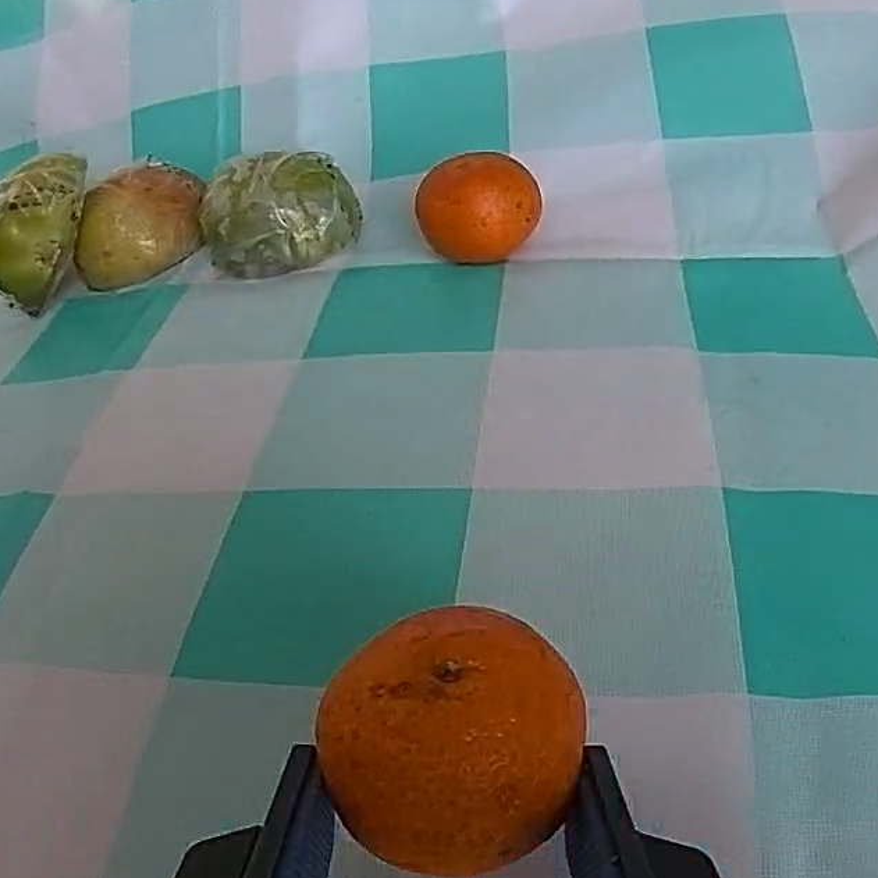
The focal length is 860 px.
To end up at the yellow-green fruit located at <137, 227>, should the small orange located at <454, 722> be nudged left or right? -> left
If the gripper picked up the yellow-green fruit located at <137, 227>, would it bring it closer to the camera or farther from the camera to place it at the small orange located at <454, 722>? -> closer
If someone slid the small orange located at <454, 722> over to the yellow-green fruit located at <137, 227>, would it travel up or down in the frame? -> up
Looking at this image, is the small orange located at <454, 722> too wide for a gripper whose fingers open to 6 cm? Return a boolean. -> False
